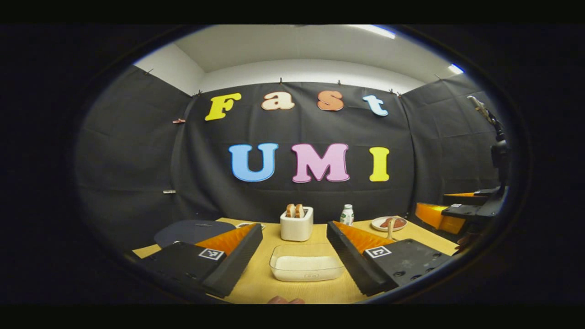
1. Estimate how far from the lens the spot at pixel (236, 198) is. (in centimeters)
90.4 centimeters
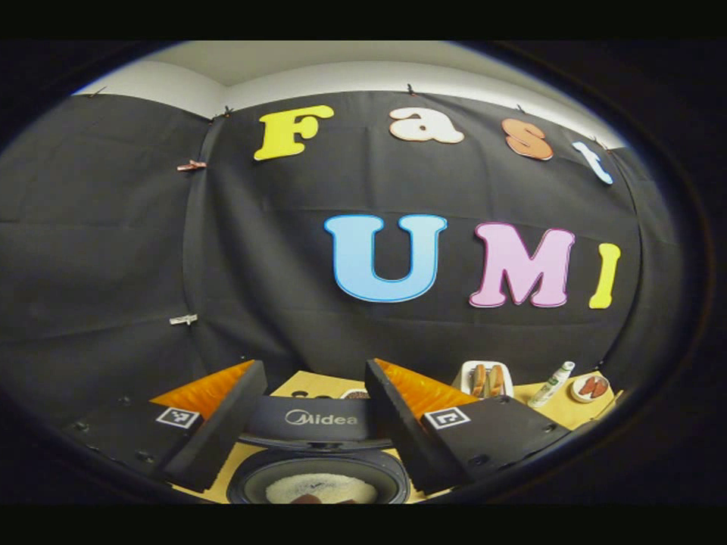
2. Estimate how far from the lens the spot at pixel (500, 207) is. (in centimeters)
60.8 centimeters
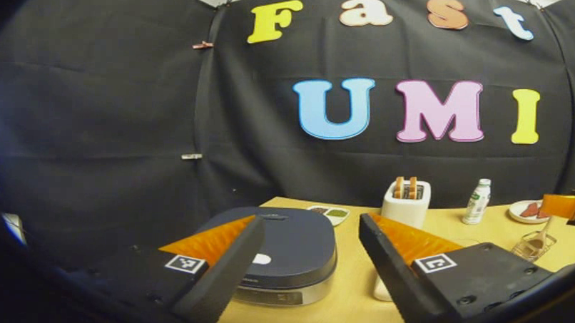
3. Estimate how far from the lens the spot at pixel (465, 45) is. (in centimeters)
59.4 centimeters
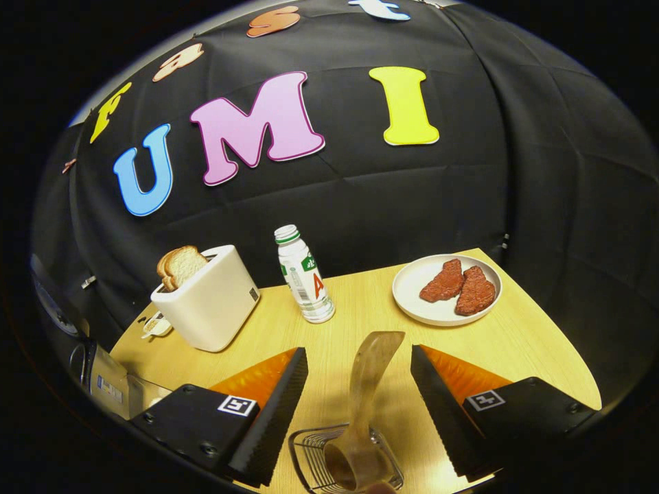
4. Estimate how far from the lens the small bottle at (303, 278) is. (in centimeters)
35.2 centimeters
